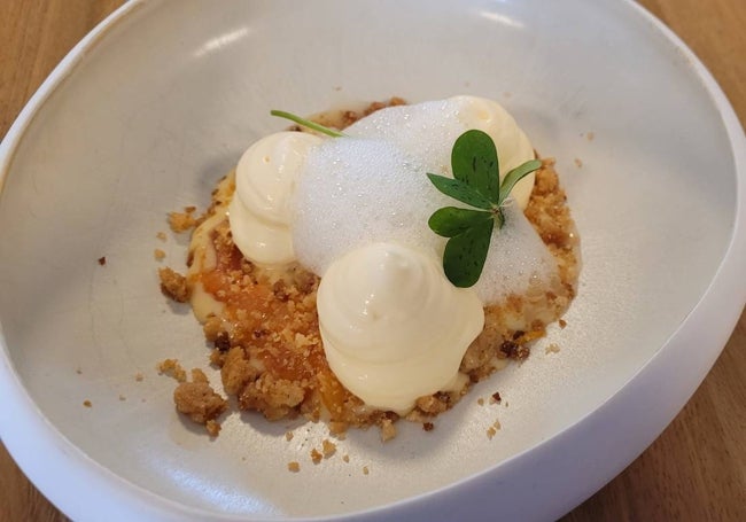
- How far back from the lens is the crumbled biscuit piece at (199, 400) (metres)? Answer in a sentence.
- From where the picture was taken, the crumbled biscuit piece at (199, 400) is about 0.25 metres away.
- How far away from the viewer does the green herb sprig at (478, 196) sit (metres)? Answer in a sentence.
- The camera sees the green herb sprig at (478, 196) at a depth of 0.25 metres.
